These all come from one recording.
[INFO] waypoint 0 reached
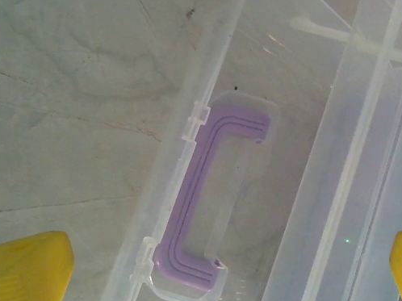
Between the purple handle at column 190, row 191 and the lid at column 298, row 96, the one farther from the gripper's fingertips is the lid.
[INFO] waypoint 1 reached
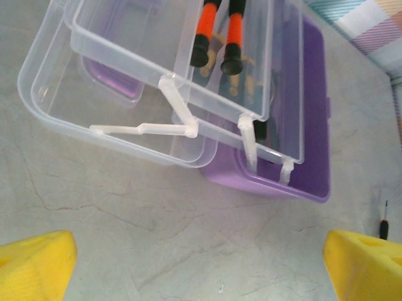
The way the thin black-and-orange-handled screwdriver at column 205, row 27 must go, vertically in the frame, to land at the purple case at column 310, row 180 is down.
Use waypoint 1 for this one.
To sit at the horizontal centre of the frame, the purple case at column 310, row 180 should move left.
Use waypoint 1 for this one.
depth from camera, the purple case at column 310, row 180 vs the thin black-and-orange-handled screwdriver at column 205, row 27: farther
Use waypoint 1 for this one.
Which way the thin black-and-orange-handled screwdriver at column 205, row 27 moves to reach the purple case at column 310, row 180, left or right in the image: right.
